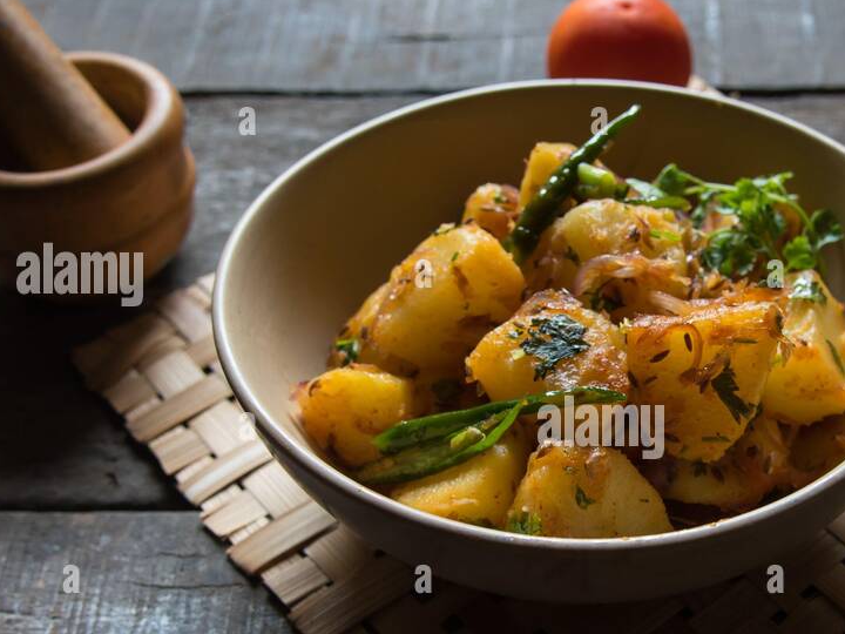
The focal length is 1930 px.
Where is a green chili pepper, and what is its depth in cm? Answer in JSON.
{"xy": [480, 413], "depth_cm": 45.9}
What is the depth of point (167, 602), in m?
0.506
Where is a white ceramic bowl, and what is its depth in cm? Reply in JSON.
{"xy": [427, 190], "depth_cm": 54.5}
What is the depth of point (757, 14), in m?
0.693
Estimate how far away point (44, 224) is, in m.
0.554
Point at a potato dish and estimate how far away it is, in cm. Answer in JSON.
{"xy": [600, 353], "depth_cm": 45.4}
